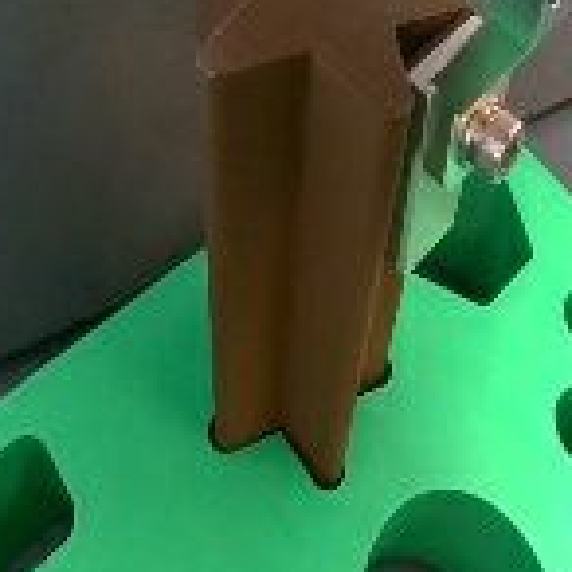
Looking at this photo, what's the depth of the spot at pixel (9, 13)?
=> Approx. 21.0 cm.
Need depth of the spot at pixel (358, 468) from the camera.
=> Approx. 16.6 cm.
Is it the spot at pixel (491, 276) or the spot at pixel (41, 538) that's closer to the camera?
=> The spot at pixel (41, 538).
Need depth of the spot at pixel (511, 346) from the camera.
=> Approx. 18.7 cm.
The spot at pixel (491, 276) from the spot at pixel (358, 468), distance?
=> Approx. 10.4 cm.
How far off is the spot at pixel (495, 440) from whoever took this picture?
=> Approx. 17.3 cm.
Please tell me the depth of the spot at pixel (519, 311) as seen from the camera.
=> Approx. 19.3 cm.
